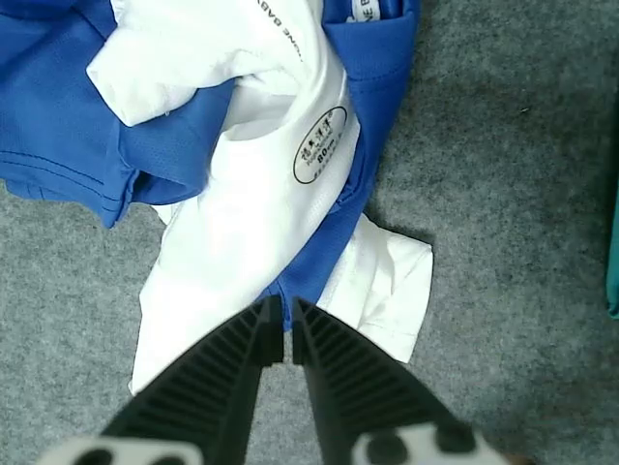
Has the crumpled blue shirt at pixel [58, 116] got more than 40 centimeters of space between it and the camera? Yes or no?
no
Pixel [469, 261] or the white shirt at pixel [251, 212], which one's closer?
Pretty sure it's the white shirt at pixel [251, 212].
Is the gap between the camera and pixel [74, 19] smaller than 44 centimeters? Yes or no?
yes
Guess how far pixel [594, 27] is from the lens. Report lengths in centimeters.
20.9 centimeters.
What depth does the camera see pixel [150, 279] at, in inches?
8.2 inches or so.
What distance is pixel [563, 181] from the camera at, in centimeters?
22.4 centimeters.
